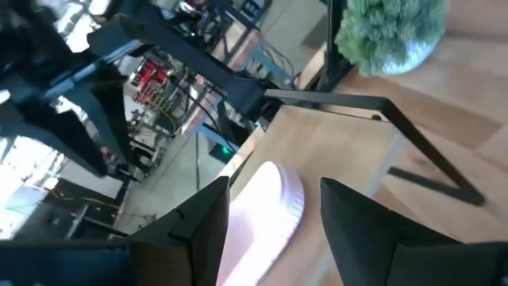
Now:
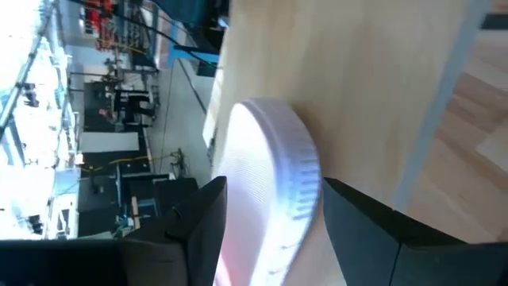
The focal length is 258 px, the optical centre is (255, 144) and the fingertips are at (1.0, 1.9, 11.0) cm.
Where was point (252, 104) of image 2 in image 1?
[278, 165]
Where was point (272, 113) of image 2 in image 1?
[288, 173]
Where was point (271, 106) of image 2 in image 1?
[288, 170]
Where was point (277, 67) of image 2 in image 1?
[296, 153]
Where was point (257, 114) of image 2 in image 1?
[279, 169]
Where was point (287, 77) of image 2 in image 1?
[301, 160]
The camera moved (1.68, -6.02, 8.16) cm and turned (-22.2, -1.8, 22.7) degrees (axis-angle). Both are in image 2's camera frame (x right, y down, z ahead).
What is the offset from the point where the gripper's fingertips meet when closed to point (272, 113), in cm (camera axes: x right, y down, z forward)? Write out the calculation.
In image 1: (288, 173)
Lens distortion: small
Without the rotation = (288, 173) rotated by (22.2, 1.8, -22.7) degrees = (286, 56)
Parallax in y = 56 - 113 = -57 px
Pixels from centre = 56 - 144 = -88 px
Depth = (focal length * move down - pixels from centre * move ahead) / parallax = (258 * (-6.02) - (-88) * 8.16) / (-57) = (-1553.16 - (-718.08)) / (-57) = -835.08 / (-57) = 14.7 cm
Right of the camera = (x - centre x) * depth / focal length = (272 - 255) * 14.7 / 258 = 1.0 cm
Down from the camera = (y - centre y) * depth / focal length = (113 - 144) * 14.7 / 258 = -1.8 cm
Offset = (right, down, depth) - fingertips = (1.0, -1.8, 14.7) - (1.0, 1.9, 11.0) = (0.0, -3.7, 3.7) cm
Is that point where the fingertips would close? no
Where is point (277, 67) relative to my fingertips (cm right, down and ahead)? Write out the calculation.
In image 1: (296, 153)
Lens distortion: small
Without the rotation = (296, 153) rotated by (22.2, 1.8, -22.7) degrees = (287, 31)
Parallax in y = 31 - 67 = -36 px
Pixels from centre = 31 - 144 = -113 px
Depth = (focal length * move down - pixels from centre * move ahead) / parallax = (258 * (-6.02) - (-113) * 8.16) / (-36) = (-1553.16 - (-922.08)) / (-36) = -631.08 / (-36) = 17.5 cm
Right of the camera = (x - centre x) * depth / focal length = (277 - 255) * 17.5 / 258 = 1.5 cm
Down from the camera = (y - centre y) * depth / focal length = (67 - 144) * 17.5 / 258 = -5.2 cm
Offset = (right, down, depth) - fingertips = (1.5, -5.2, 17.5) - (1.0, 1.9, 11.0) = (0.5, -7.1, 6.5) cm
Is that point where the fingertips would close? no
